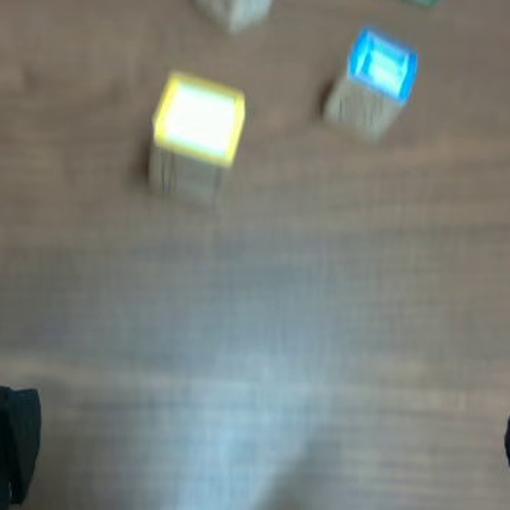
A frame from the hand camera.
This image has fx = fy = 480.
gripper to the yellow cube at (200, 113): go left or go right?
In this image, the yellow cube at (200, 113) sits on the gripper's left.
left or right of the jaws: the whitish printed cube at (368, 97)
For alignment with the whitish printed cube at (368, 97), the direction of travel is right.
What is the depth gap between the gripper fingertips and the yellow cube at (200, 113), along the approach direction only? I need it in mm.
In the pointing direction, the distance still to close between the jaws and the yellow cube at (200, 113) is 108 mm.
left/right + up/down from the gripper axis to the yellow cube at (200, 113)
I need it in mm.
Aligning the claw with the yellow cube at (200, 113) in the tool frame takes 20 mm left and 39 mm up.
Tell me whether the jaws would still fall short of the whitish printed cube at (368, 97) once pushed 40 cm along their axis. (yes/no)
no
